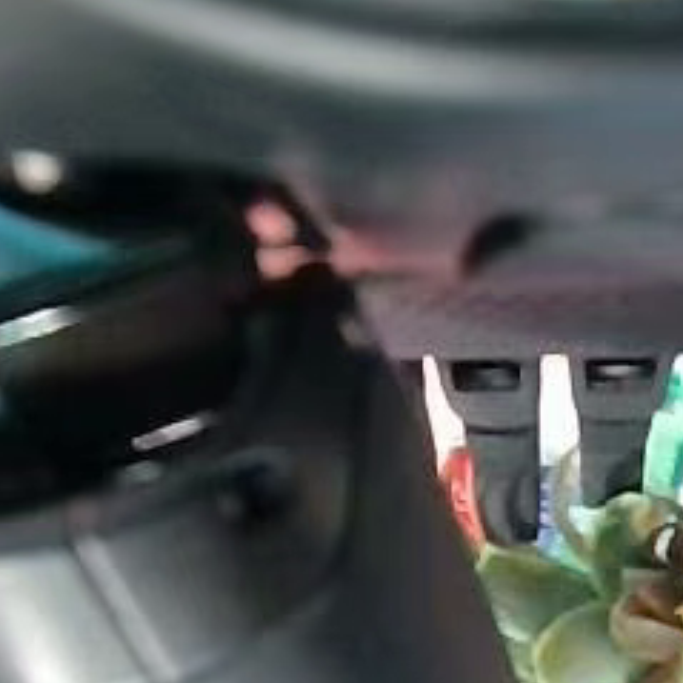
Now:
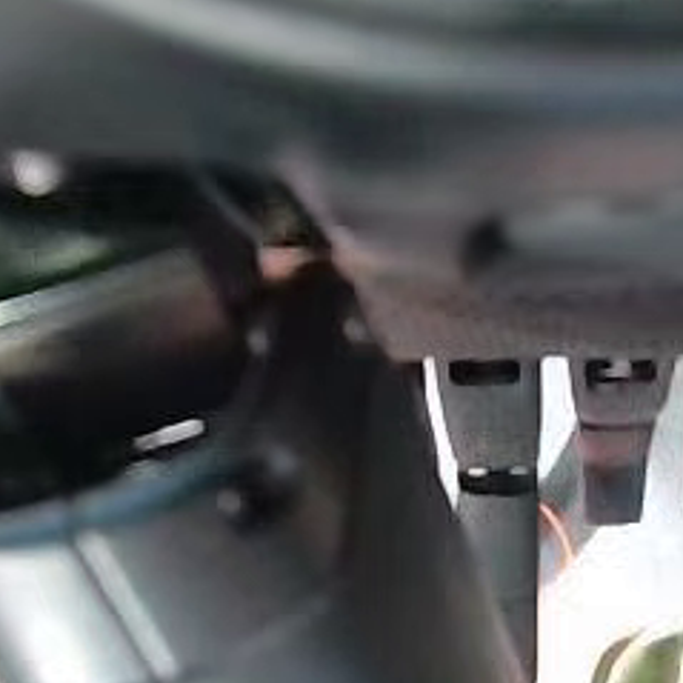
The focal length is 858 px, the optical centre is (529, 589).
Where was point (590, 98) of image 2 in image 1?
on the gripper
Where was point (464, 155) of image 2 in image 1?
on the gripper
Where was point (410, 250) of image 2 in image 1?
on the gripper
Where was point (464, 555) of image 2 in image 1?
on the gripper
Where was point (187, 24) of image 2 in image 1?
on the gripper
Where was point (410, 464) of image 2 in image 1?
on the gripper
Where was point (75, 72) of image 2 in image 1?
on the gripper
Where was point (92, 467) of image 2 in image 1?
on the gripper
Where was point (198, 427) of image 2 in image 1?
on the gripper
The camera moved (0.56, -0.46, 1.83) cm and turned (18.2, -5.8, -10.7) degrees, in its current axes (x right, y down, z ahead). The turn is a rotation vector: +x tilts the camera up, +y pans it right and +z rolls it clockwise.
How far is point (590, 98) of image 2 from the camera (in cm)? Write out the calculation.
Match in image 1: it moves with the camera, so can't triangulate
Depth by eye ≈ 4.8 cm
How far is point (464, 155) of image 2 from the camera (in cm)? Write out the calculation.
Match in image 1: it moves with the camera, so can't triangulate
Depth by eye ≈ 5.1 cm
